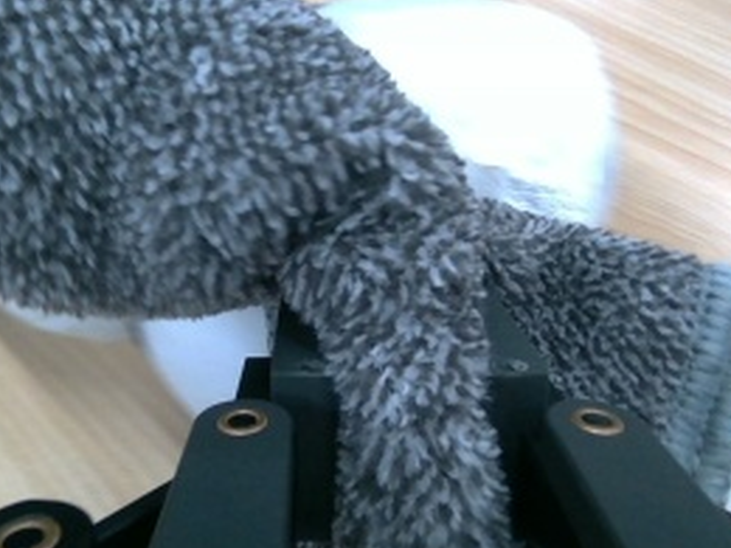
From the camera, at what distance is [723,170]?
265mm

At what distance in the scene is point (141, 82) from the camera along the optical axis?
8.3 cm

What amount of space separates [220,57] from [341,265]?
0.107 ft

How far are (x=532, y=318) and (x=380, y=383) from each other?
0.163 ft

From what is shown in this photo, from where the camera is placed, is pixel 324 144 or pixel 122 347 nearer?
pixel 324 144

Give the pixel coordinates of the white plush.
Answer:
[524,80]

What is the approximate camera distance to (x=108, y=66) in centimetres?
8.2

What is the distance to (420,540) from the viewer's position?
0.070 meters

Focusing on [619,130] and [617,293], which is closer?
[617,293]

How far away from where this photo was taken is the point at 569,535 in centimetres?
6.5

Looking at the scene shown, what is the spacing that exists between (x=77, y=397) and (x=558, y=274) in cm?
19.3

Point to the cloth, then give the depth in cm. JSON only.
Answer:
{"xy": [161, 133], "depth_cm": 8.3}

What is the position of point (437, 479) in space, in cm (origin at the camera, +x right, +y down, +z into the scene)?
(0.8, 2.4, 7.1)

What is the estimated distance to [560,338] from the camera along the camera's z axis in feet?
0.373

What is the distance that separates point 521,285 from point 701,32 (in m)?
0.261

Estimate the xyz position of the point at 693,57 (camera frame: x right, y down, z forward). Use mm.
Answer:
(154, -102, 297)

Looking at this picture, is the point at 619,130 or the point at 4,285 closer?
the point at 4,285

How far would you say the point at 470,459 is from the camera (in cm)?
7.3

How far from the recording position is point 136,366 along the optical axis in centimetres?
23.4
